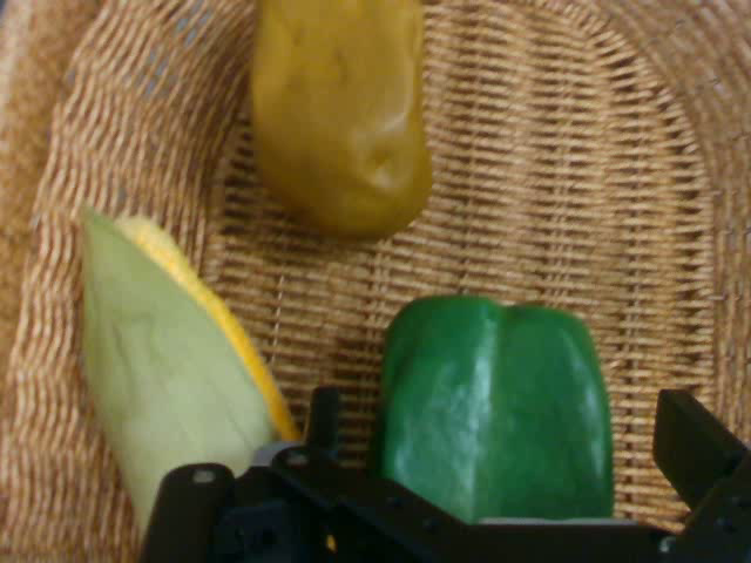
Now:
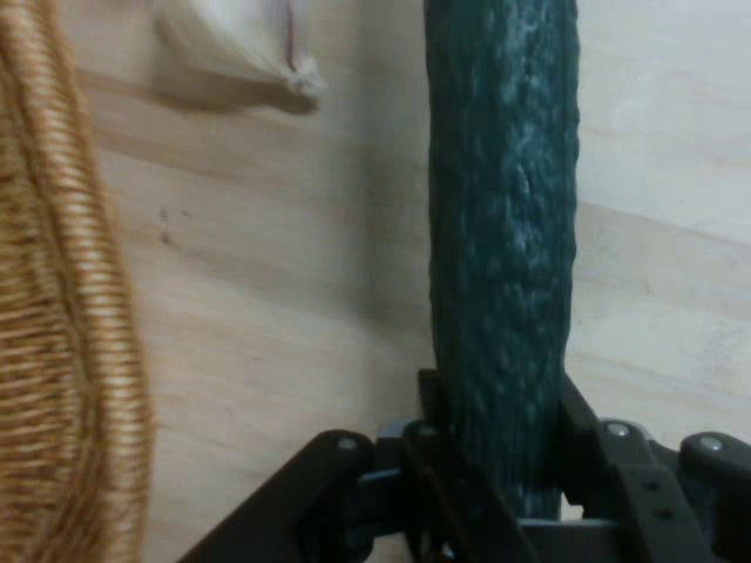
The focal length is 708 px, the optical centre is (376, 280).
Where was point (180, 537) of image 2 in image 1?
out of view
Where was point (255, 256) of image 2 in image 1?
out of view
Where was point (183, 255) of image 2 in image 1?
out of view
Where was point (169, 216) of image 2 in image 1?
out of view
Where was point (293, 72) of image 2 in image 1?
out of view
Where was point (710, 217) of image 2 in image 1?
out of view
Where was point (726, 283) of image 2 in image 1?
out of view
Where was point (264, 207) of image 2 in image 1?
out of view
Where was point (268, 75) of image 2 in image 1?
out of view
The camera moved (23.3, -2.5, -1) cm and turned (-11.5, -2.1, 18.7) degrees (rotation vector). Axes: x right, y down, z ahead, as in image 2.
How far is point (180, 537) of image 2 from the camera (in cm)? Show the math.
Same point in image 1: out of view, so can't triangulate
Depth by eye: about 24.9 cm
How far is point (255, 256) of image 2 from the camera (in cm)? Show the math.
Same point in image 1: out of view, so can't triangulate
Depth by eye: about 24.4 cm
